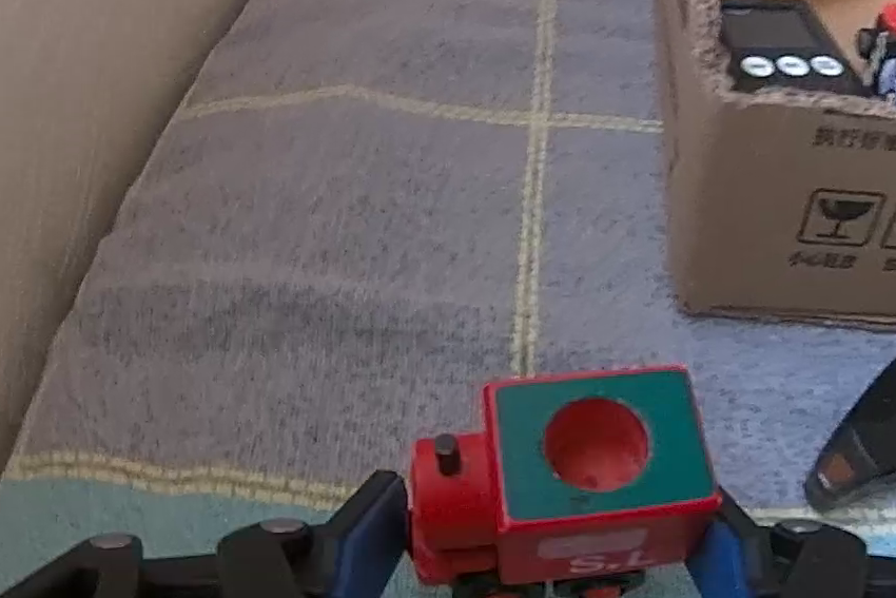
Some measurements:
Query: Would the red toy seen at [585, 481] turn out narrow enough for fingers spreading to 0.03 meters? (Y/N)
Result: N
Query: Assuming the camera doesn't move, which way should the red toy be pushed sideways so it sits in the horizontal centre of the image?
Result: left
